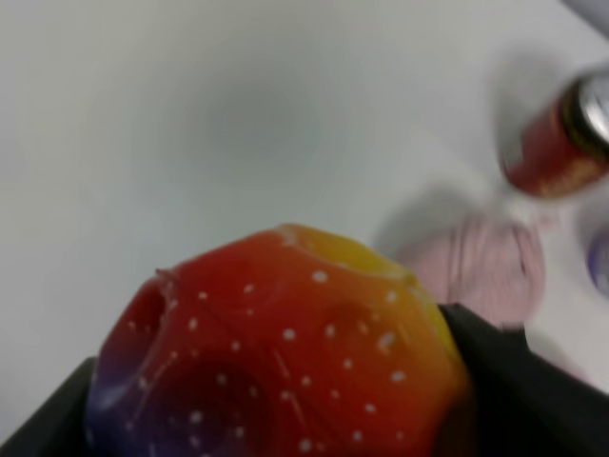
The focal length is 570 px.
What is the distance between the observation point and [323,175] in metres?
0.408

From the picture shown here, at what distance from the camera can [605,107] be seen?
32.6 centimetres

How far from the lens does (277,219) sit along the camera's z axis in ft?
1.304

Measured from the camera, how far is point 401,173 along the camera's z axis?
1.343ft

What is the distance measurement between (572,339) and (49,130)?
1.261 ft

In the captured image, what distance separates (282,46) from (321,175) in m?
0.111

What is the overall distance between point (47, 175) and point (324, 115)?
20.1 centimetres

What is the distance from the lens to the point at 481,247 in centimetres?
38.0

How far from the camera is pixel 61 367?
0.363 metres

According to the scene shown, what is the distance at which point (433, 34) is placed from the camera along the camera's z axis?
1.460 feet

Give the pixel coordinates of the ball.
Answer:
(285,352)

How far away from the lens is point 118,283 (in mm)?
381

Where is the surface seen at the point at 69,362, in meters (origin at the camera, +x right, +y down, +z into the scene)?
(-0.146, 0.082, 0.364)

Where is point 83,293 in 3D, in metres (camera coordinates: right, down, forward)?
(-0.143, 0.040, 0.378)

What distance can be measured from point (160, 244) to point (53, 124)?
0.397ft
